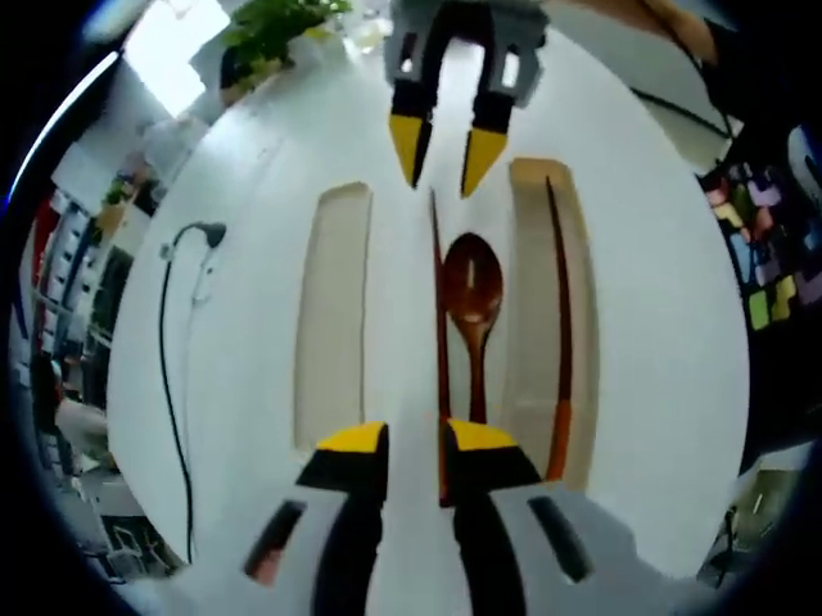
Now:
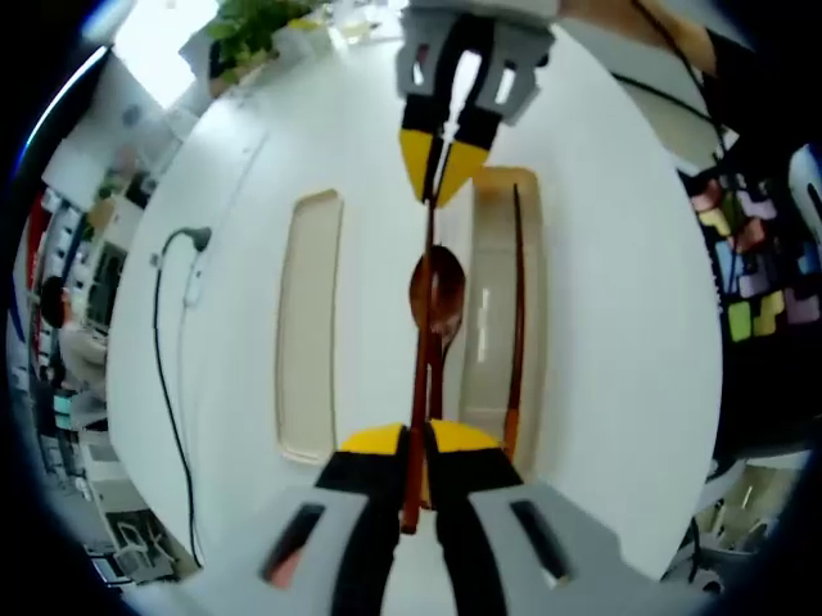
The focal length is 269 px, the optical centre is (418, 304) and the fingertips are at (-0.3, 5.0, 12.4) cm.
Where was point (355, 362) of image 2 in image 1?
[385, 357]
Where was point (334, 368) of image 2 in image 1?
[362, 364]
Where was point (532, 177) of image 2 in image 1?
[563, 170]
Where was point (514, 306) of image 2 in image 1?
[557, 297]
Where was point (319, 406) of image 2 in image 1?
[343, 405]
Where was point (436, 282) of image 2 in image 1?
[472, 271]
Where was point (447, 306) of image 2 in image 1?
[483, 294]
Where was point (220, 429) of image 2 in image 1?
[227, 431]
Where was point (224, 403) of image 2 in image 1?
[233, 404]
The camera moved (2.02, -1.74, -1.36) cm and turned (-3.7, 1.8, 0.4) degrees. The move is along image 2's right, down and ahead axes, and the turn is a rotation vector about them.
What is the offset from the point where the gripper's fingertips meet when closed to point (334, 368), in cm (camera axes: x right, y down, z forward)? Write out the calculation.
In image 1: (362, 364)
Lens distortion: too large to triangulate
Estimated depth ≈ 19.1 cm
Right of the camera ≈ -6.3 cm
Down from the camera ≈ 4.8 cm
Offset = (right, down, depth) - fingertips = (-6.3, 4.8, 19.1) - (-0.3, 5.0, 12.4) = (-6.0, -0.2, 6.7) cm
If I closed now, would that point be between the fingertips? no
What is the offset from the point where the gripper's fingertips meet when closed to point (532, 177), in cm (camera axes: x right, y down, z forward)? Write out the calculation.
In image 1: (563, 170)
Lens distortion: too large to triangulate
Estimated depth ≈ 17.6 cm
Right of the camera ≈ 8.7 cm
Down from the camera ≈ -9.7 cm
Offset = (right, down, depth) - fingertips = (8.7, -9.7, 17.6) - (-0.3, 5.0, 12.4) = (9.0, -14.7, 5.2) cm
If I closed now, would that point be between the fingertips? no
